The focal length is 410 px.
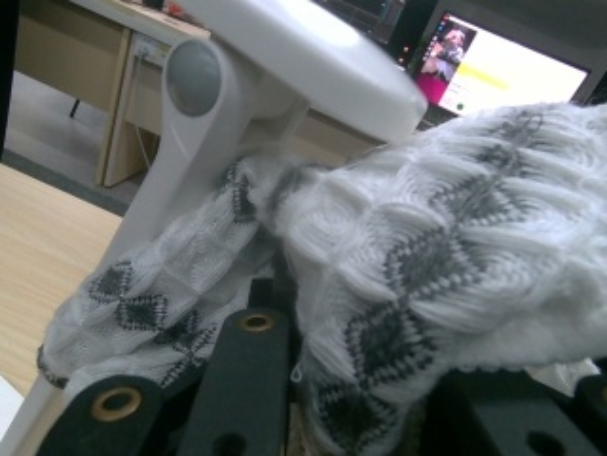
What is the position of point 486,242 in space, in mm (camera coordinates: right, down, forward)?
(27, 2, 61)

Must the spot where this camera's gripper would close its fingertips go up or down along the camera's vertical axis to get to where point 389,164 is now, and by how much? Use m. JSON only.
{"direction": "up", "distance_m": 0.018}

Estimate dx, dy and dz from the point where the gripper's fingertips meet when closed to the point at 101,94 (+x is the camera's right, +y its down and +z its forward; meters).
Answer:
(-0.815, -0.543, 1.509)

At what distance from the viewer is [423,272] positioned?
0.205ft

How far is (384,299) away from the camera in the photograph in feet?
0.206

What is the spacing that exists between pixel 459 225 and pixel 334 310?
24 millimetres

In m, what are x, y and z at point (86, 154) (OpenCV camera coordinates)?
(-1.077, -0.362, 2.006)

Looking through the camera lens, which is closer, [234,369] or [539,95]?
[234,369]

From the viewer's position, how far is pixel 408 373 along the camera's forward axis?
6.1 centimetres

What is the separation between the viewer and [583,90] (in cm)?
165.9

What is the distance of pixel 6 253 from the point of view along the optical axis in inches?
15.79

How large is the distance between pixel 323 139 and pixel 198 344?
1.549 metres

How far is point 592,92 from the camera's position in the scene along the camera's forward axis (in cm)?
161.9

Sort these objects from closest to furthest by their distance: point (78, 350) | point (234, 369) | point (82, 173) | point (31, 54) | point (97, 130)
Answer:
point (234, 369) → point (78, 350) → point (31, 54) → point (82, 173) → point (97, 130)

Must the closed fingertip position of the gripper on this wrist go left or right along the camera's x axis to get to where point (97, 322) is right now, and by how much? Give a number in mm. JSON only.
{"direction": "left", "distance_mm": 49}

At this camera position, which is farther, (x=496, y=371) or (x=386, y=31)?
(x=386, y=31)

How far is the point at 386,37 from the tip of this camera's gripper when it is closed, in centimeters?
189.0

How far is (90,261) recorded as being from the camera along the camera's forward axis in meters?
0.438

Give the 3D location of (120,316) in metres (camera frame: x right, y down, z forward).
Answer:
(-0.039, 0.019, 0.087)

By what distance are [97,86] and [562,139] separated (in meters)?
1.846

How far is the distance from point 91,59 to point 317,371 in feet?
6.017

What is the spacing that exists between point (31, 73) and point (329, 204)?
6.535ft

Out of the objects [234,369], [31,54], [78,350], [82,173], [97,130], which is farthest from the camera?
[97,130]

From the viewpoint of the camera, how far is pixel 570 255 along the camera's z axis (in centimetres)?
5.8

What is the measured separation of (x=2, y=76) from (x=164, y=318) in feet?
5.775

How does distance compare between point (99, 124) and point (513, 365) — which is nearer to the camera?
point (513, 365)

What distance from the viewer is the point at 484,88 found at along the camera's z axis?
5.731 ft
